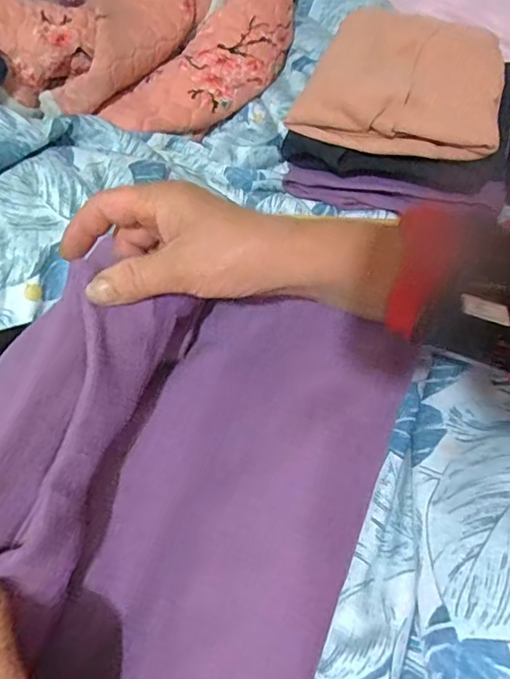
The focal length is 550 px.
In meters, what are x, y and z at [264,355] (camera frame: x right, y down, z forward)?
(0.008, 0.008, 0.355)

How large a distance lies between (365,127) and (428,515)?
40.0 cm

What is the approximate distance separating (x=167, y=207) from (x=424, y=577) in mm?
237

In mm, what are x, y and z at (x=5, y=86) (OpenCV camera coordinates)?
(-300, -314, 676)

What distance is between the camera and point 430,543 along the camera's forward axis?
0.976 feet

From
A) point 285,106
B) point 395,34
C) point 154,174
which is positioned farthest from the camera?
point 285,106

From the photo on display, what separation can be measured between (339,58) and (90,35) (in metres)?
0.323

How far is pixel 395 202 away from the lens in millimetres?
600

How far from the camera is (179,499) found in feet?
1.092

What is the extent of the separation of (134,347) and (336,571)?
0.159 meters

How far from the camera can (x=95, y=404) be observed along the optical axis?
29.8cm

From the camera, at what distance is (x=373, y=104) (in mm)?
529

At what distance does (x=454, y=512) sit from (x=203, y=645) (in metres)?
0.143

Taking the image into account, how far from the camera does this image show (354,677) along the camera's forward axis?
284 millimetres

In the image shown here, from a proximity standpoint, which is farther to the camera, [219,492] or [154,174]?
[154,174]

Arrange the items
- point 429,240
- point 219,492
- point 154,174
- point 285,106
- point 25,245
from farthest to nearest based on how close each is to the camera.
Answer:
point 285,106 → point 154,174 → point 25,245 → point 219,492 → point 429,240

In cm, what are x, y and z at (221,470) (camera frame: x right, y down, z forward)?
(-1.7, 7.2, 32.3)

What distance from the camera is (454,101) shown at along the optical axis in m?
0.532

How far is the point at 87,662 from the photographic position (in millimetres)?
304

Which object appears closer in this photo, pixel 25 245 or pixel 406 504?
pixel 406 504

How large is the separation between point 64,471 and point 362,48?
539 mm

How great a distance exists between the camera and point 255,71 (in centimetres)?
68.2

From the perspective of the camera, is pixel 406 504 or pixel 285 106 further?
pixel 285 106
